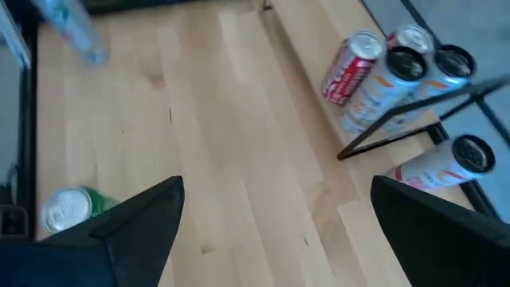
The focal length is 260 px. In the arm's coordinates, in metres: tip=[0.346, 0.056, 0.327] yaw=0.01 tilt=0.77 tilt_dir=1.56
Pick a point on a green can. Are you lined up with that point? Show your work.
Green can: pixel (76, 203)
Where the gripper would land if lowered straight down: (256, 238)
Gap right in the picture ≈ -0.215 m
Gap up in the picture ≈ 0.028 m
Picture right, in the arm's axes = (cos(yaw), sin(yaw)) = (cos(0.01), sin(0.01)) = (1.000, 0.010)
Picture up, in the arm's axes = (-sin(yaw), cos(yaw)) = (-0.010, 1.000)
Move = gap right * picture right + gap up * picture up = -0.215 * (1.000, 0.010) + 0.028 * (-0.010, 1.000) = (-0.215, 0.026) m
Goal = tip + move = (0.346, 0.056) + (-0.215, 0.026) = (0.131, 0.082) m
Distance to move = sqrt((-0.215)^2 + 0.026^2) = 0.217 m
Lined up (within 0.02 m)? 0.217 >= 0.02, so no
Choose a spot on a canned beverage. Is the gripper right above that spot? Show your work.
Canned beverage: pixel (362, 48)
Where the gripper would land if lowered straight down: (256, 238)
Gap right in the picture ≈ 0.144 m
Gap up in the picture ≈ 0.244 m
Picture right, in the arm's axes = (cos(yaw), sin(yaw)) = (cos(0.01), sin(0.01)) = (1.000, 0.010)
Picture up, in the arm's axes = (-sin(yaw), cos(yaw)) = (-0.010, 1.000)
Move = gap right * picture right + gap up * picture up = 0.144 * (1.000, 0.010) + 0.244 * (-0.010, 1.000) = (0.142, 0.245) m
Goal = tip + move = (0.346, 0.056) + (0.142, 0.245) = (0.488, 0.301) m
Distance to move = sqrt(0.142^2 + 0.245^2) = 0.283 m
Lined up (within 0.02 m)? 0.283 >= 0.02, so no
